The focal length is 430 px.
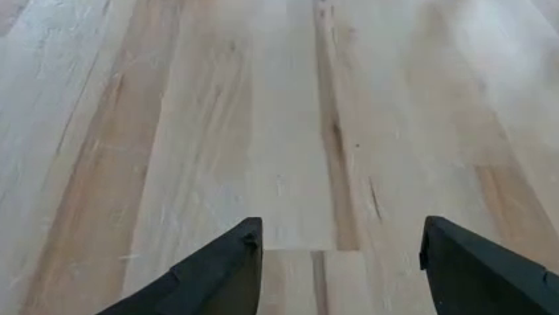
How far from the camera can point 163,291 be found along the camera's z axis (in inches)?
2.64

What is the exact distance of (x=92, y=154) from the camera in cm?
18.9

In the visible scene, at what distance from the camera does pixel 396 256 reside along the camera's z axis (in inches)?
6.58

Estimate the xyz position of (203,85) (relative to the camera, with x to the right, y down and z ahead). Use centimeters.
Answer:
(-3.9, -3.7, 22.6)

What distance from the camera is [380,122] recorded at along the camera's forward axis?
21.9 cm

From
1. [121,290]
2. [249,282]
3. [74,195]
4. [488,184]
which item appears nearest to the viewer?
[249,282]

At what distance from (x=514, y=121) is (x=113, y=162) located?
207 millimetres

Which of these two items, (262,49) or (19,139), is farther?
(262,49)

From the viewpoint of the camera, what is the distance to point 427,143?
0.21m

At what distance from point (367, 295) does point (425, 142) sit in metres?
0.09

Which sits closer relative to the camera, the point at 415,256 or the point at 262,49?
the point at 415,256

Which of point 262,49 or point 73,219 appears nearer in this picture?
point 73,219

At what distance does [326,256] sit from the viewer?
0.541 feet

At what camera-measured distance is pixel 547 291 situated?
6.4 centimetres

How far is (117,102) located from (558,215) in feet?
0.70

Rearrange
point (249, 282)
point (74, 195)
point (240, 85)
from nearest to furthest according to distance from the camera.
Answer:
point (249, 282), point (74, 195), point (240, 85)

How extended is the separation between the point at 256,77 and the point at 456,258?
170 millimetres

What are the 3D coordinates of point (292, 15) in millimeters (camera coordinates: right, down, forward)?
(9, -92, 280)

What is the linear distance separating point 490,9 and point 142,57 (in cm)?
25.2

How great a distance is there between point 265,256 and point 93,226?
65mm

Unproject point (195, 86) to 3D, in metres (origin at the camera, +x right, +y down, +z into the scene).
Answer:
(-0.043, -0.036, 0.224)

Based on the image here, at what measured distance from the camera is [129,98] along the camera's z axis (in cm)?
21.4

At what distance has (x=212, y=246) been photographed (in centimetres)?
8.6
